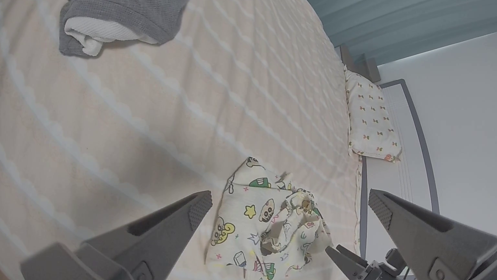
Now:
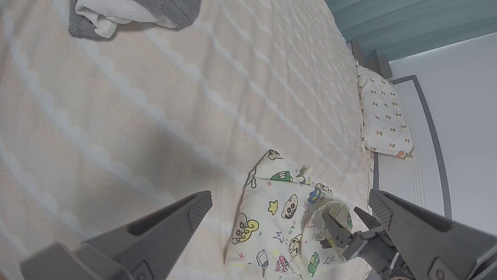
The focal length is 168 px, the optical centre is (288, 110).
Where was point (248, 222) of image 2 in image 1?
[225, 225]
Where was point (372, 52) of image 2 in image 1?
[360, 57]
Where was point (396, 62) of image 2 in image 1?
[385, 66]
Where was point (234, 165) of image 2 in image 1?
[213, 172]
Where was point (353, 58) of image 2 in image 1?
[341, 63]
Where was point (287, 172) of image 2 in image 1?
[265, 179]
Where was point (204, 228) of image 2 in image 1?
hidden
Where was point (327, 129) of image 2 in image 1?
[310, 135]
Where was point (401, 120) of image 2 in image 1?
[389, 124]
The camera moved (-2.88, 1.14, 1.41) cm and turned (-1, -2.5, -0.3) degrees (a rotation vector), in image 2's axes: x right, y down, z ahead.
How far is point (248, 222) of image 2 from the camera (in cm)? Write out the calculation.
Same point in image 1: (225, 225)
Lens distortion: too large to triangulate
Depth ~ 19.8 cm
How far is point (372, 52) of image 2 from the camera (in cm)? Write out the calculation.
Same point in image 1: (360, 57)
Lens distortion: too large to triangulate
Depth ~ 156.2 cm
